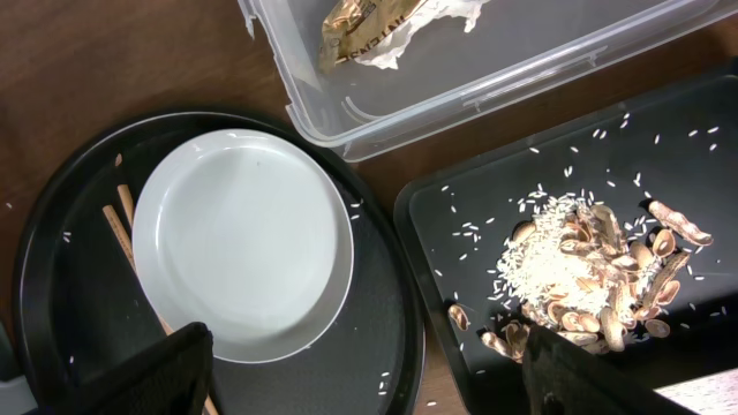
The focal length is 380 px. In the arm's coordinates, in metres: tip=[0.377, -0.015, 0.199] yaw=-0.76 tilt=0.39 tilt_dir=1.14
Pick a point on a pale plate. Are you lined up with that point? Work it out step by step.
Pale plate: at (245, 240)
Going straight down, the gripper lands at: (400, 236)
Offset right in the image ≈ -0.129 m
Offset up in the image ≈ -0.008 m
Image right, in the arm's axes = (cos(yaw), sin(yaw)) = (cos(-0.76), sin(-0.76)) = (0.725, -0.689)
Image up, in the arm's axes = (-sin(yaw), cos(yaw)) = (0.689, 0.725)
Move = offset right × image right + offset up × image up = -0.129 × (0.725, -0.689) + (-0.008) × (0.689, 0.725) = (-0.099, 0.083) m
New position = tip + move = (0.377, -0.015) + (-0.099, 0.083) = (0.278, 0.068) m
Length of the move = √((-0.099)² + 0.083²) = 0.129 m
Lined up (within 0.02 m)? 0.129 ≥ 0.02, so no
